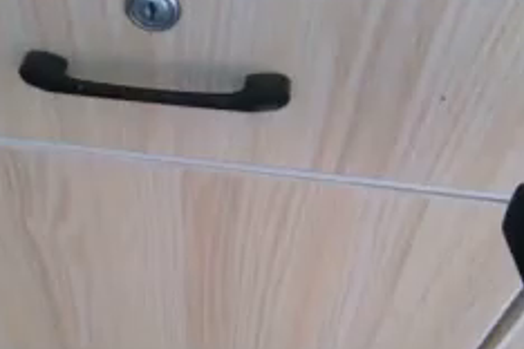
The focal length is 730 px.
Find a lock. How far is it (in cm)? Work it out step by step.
Location: (153, 5)
Edge pixels: (124, 6), (180, 6)
Apparent size = 180 - 124 = 56 px
Physical size ≈ 2.5 cm
Distance = focal length * physical size / apparent size = 730 * 2.5 / 56 = 32.6 cm
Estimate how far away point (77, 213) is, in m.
0.466
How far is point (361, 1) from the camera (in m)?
0.298
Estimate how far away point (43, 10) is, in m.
0.330
